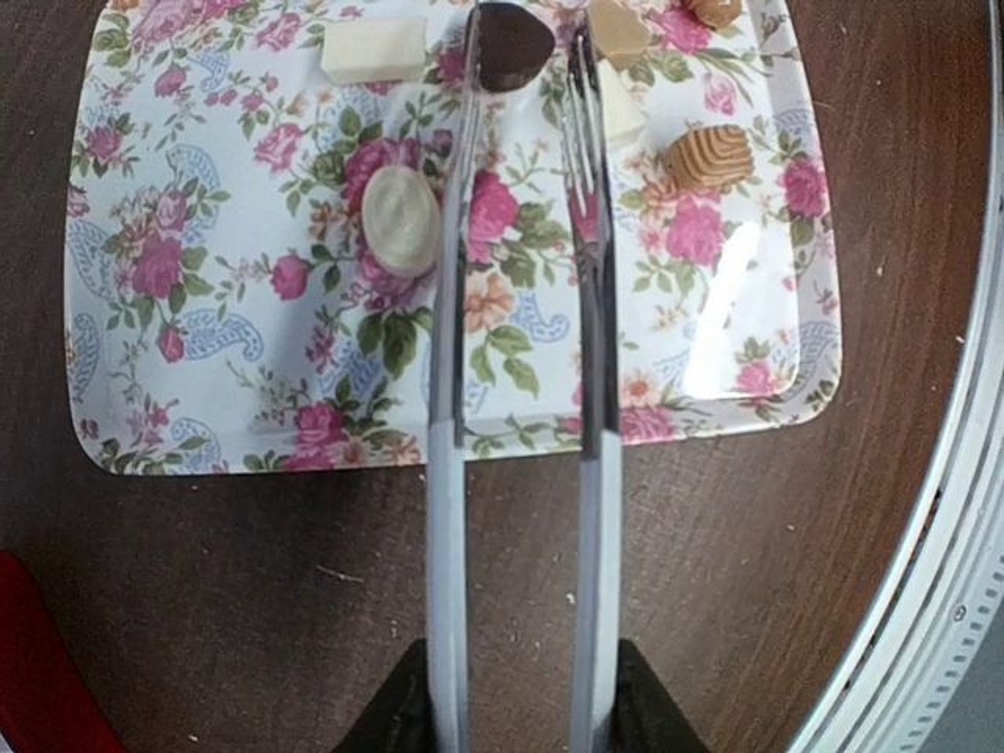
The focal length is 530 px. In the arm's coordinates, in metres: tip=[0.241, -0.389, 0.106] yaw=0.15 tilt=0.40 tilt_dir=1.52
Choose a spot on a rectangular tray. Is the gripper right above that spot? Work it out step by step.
Rectangular tray: pixel (242, 341)
Where the gripper would land: (500, 530)
Error right in the image ≈ -0.093 m
Error up in the image ≈ 0.069 m
Image right, in the arm's axes = (cos(yaw), sin(yaw)) = (cos(0.15), sin(0.15)) = (0.989, 0.149)
Image up, in the arm's axes = (-sin(yaw), cos(yaw)) = (-0.149, 0.989)
Move = error right × image right + error up × image up = -0.093 × (0.989, 0.149) + 0.069 × (-0.149, 0.989) = (-0.102, 0.054) m
New position = tip + move = (0.241, -0.389) + (-0.102, 0.054) = (0.139, -0.335) m
Distance to move = √((-0.102)² + 0.054²) = 0.115 m
Lined up (within 0.02 m)? 0.115 ≥ 0.02, so no
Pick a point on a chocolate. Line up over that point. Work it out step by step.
Chocolate: pixel (518, 40)
Where the gripper would land: (500, 530)
Error right in the image ≈ 0.004 m
Error up in the image ≈ 0.170 m
Image right, in the arm's axes = (cos(yaw), sin(yaw)) = (cos(0.15), sin(0.15)) = (0.989, 0.149)
Image up, in the arm's axes = (-sin(yaw), cos(yaw)) = (-0.149, 0.989)
Move = error right × image right + error up × image up = 0.004 × (0.989, 0.149) + 0.170 × (-0.149, 0.989) = (-0.021, 0.169) m
New position = tip + move = (0.241, -0.389) + (-0.021, 0.169) = (0.220, -0.220) m
Distance to move = √((-0.021)² + 0.169²) = 0.170 m
Lined up before the move (within 0.02 m)? 0.170 ≥ 0.02, so no
